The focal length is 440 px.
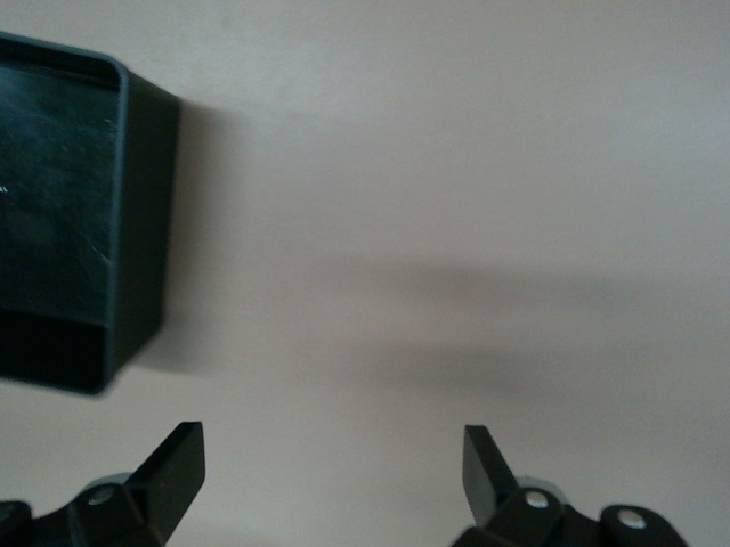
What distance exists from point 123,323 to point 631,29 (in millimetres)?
457

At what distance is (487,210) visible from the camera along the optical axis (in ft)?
1.264

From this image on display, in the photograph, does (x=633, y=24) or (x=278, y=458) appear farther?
(x=278, y=458)

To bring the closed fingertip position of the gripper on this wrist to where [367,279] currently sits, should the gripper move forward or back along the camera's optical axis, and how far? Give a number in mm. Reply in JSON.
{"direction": "forward", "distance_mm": 241}

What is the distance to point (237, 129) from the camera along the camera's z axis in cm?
37.9

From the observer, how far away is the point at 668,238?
38.6 centimetres

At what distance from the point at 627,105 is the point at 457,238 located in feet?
0.578

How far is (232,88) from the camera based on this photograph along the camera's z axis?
0.370 m

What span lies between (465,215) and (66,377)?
1.133ft

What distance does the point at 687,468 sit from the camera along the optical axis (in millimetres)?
429

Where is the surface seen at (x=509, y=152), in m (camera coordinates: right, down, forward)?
(0.120, -0.105, 0.373)

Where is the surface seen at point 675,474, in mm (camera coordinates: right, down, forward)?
(303, 197, 430)

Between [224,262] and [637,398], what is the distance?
0.411 meters

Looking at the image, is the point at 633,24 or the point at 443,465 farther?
the point at 443,465

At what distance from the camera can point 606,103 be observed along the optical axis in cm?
36.2

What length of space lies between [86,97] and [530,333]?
444 millimetres

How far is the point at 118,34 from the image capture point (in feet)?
1.196

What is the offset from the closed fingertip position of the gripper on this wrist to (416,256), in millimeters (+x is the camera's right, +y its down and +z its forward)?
(55, -76, 233)

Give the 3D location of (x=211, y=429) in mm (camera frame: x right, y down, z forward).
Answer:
(-158, 155, 443)

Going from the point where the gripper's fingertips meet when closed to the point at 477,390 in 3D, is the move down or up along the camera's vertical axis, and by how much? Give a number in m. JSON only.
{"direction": "down", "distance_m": 0.051}

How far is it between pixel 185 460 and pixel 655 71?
0.429 m

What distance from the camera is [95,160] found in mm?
385

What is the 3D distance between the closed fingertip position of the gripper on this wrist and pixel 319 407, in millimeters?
281

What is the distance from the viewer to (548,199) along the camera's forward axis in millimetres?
381
